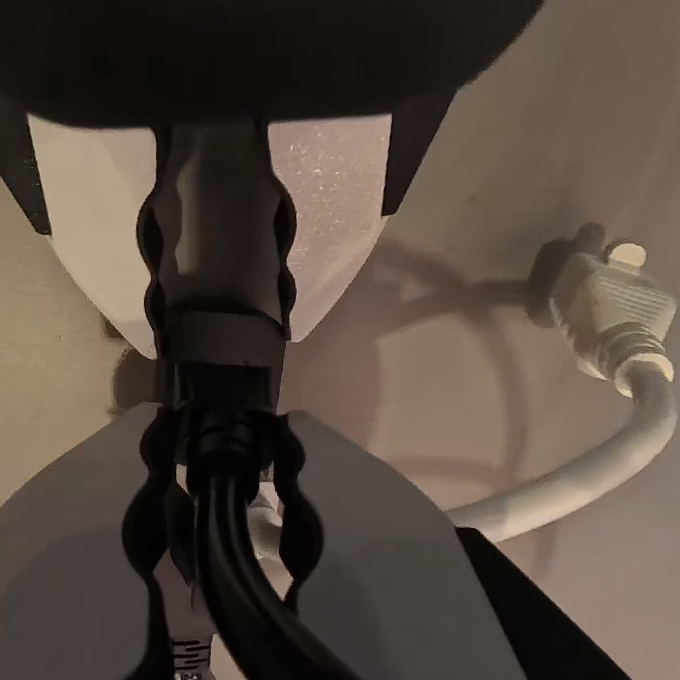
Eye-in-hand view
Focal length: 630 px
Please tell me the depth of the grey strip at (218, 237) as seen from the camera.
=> About 0.216 meters
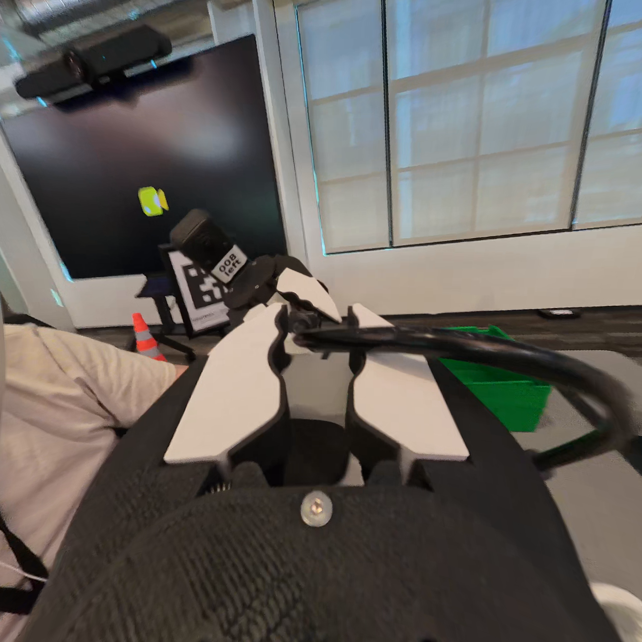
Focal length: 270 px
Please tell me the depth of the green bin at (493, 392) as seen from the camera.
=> About 0.400 meters
